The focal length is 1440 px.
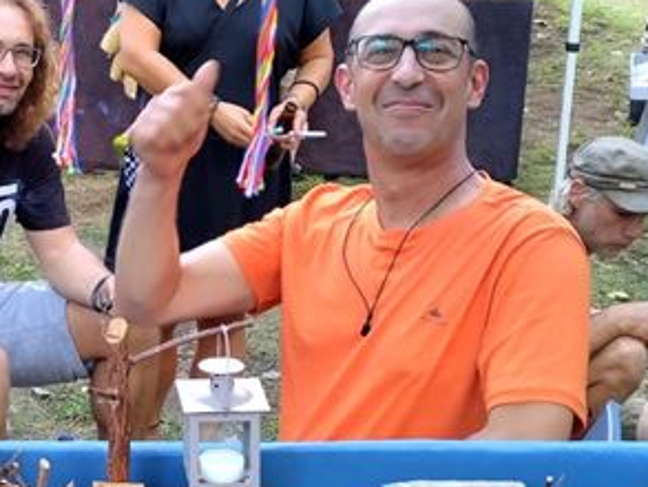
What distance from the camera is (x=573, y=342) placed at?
2.07m

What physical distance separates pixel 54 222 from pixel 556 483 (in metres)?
1.55

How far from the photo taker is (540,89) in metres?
7.87

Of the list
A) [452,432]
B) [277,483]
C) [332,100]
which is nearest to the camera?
[277,483]

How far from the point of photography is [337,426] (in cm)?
215

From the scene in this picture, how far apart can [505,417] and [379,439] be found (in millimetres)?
187

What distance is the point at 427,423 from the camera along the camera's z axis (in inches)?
84.1

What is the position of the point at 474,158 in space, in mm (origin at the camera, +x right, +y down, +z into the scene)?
(619, -356, 6149)

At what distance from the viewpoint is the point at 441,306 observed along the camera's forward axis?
83.4 inches

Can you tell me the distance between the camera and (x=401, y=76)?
2031mm

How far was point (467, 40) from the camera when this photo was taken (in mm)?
2071

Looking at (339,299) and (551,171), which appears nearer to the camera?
(339,299)

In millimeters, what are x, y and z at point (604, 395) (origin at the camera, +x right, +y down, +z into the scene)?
(539, 294, 2901)

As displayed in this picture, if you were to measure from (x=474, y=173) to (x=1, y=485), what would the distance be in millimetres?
904

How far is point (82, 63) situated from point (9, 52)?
3.07 meters

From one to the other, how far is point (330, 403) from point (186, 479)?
40 centimetres

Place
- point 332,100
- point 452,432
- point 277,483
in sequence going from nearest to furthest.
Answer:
point 277,483 < point 452,432 < point 332,100

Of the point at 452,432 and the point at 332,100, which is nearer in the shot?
the point at 452,432

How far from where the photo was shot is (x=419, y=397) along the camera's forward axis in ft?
6.96

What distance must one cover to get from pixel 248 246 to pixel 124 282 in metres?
0.25

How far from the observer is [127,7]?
355cm

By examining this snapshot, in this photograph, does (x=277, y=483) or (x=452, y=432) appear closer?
(x=277, y=483)

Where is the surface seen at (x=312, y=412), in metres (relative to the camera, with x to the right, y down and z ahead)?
(-0.02, 0.25, 2.19)
